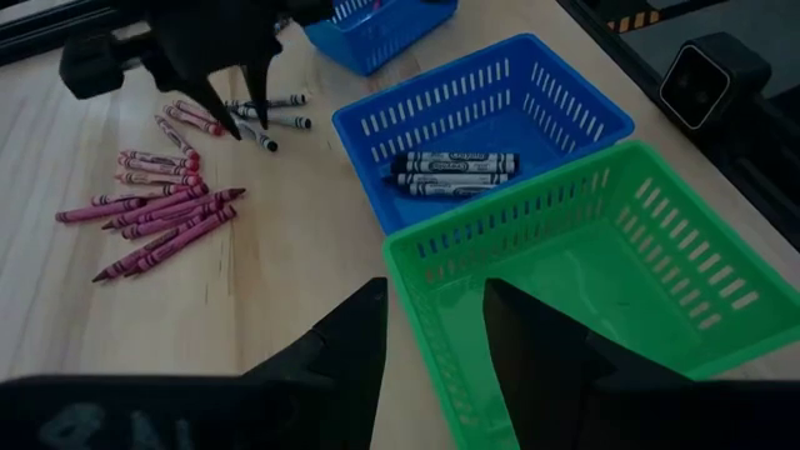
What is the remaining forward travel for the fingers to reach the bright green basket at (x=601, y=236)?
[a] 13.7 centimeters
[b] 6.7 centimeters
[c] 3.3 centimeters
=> a
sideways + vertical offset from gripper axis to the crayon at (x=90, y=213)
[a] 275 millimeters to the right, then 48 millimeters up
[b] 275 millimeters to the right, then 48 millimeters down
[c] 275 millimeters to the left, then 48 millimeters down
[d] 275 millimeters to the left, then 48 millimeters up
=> c
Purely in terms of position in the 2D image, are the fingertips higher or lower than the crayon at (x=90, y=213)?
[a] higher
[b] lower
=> b
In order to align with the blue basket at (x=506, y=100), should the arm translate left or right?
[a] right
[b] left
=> a
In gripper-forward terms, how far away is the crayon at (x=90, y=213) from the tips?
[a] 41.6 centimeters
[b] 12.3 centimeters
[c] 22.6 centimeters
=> c
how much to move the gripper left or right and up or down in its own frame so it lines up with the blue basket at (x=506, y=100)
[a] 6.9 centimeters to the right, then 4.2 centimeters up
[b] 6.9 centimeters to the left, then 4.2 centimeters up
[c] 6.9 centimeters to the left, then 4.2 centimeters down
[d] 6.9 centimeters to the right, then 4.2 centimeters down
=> a
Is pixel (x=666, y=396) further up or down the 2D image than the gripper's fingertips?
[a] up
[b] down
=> b
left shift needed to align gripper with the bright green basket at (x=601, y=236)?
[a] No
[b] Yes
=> a
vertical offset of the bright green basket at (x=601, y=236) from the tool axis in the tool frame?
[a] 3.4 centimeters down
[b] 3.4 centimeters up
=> a
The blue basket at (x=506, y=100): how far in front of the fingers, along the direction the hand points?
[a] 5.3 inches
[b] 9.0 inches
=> b
